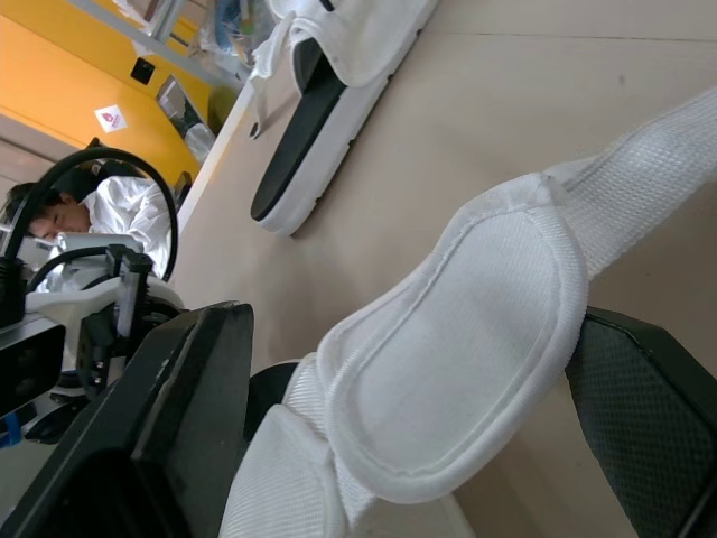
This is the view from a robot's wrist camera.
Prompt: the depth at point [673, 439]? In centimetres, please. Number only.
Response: 6.1

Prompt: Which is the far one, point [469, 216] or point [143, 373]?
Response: point [469, 216]

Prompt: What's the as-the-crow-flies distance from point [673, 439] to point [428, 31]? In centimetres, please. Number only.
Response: 28.4

